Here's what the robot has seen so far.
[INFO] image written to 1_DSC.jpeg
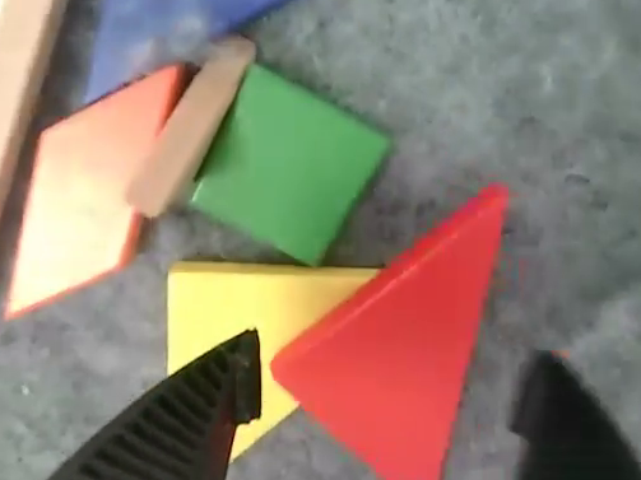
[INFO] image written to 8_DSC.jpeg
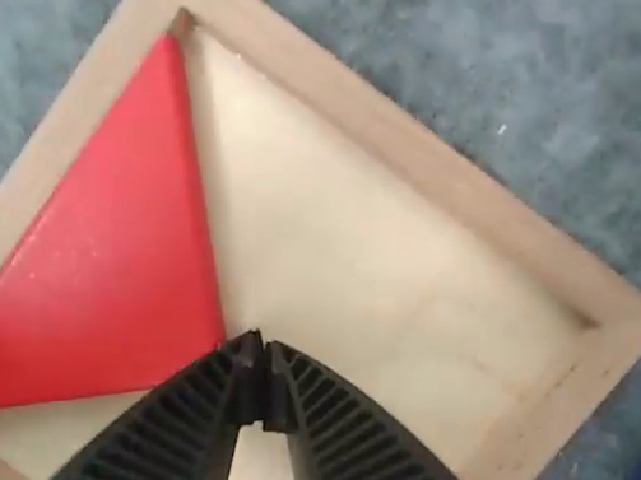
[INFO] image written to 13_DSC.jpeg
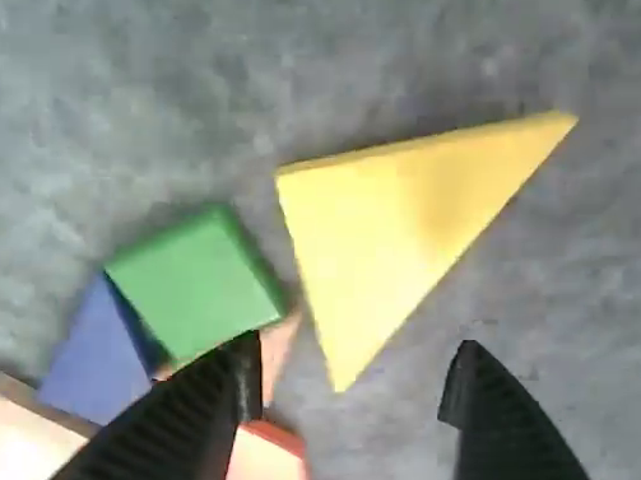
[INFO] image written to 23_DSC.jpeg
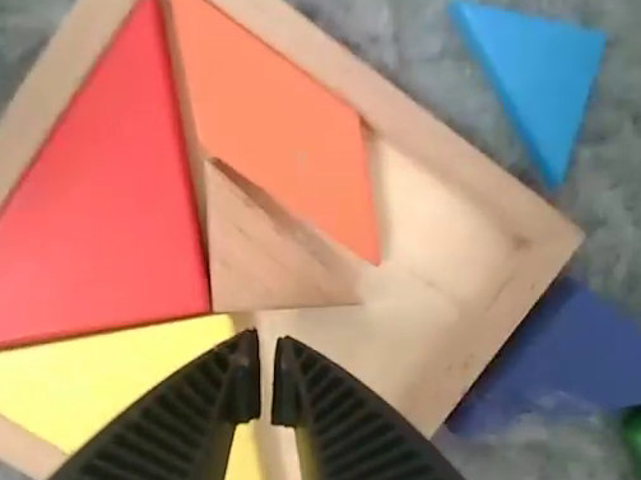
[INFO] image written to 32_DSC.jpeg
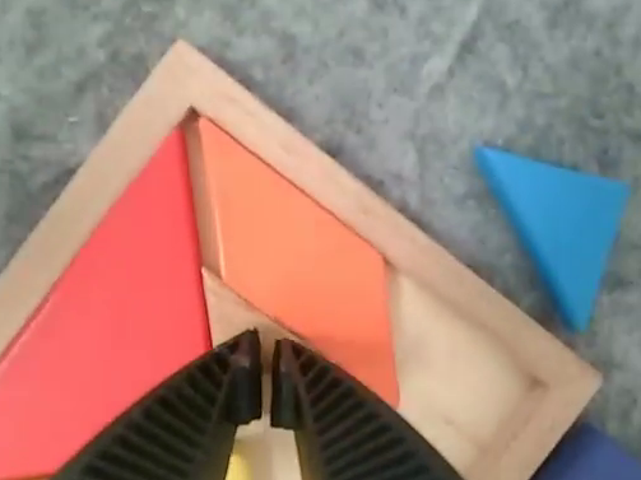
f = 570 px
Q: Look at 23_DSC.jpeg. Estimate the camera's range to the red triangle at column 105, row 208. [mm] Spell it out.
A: One hundred thirty-one millimetres.
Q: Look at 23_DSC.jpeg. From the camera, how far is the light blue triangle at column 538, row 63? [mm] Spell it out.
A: One hundred thirty millimetres.
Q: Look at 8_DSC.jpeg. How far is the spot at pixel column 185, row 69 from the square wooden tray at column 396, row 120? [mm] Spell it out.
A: Forty-six millimetres.
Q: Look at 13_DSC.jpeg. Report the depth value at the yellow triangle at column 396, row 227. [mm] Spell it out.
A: One hundred thirty-four millimetres.
